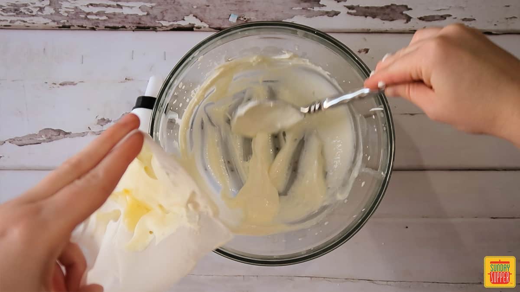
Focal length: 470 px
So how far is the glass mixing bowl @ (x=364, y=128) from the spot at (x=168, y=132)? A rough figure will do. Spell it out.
two hundred four millimetres
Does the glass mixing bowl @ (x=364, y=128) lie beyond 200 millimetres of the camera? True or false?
true
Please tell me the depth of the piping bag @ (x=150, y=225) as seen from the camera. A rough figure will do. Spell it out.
four hundred seven millimetres
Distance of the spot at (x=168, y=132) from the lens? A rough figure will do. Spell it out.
four hundred eighty-six millimetres
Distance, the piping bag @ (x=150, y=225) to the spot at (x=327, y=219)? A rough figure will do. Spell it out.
one hundred eighty-eight millimetres
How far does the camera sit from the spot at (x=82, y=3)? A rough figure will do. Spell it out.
five hundred fifty millimetres
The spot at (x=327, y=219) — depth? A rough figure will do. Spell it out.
four hundred ninety-five millimetres
